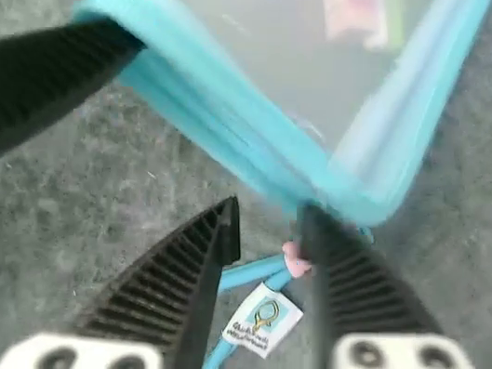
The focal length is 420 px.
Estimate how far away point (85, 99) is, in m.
0.13
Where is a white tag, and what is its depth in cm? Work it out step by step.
Position in the image: (268, 315)
Edge pixels: (241, 345), (284, 296)
Size in the image = √((284 − 241)² + (345 − 296)²) = 65 px
Real size ≈ 3.0 cm
Depth = focal length × real size / size in the image = 420 × 3.0 / 65 = 19.4 cm
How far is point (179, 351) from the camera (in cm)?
7.8
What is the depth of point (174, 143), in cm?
20.5
